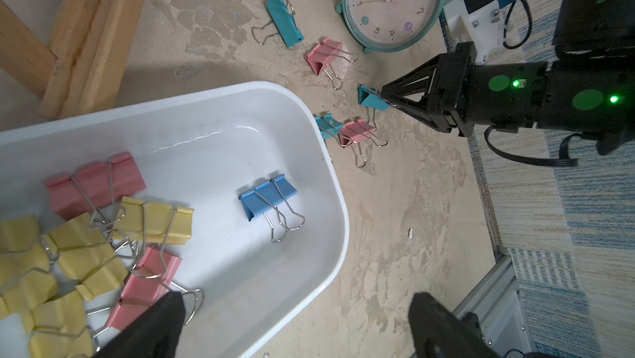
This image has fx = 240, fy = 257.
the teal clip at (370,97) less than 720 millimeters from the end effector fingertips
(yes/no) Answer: Yes.
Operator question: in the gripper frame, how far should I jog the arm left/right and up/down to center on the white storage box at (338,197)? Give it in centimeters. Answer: Move the gripper 3.4 centimeters to the right and 2.9 centimeters down.
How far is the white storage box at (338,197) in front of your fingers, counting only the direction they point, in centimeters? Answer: Looks like 11.6 centimeters.
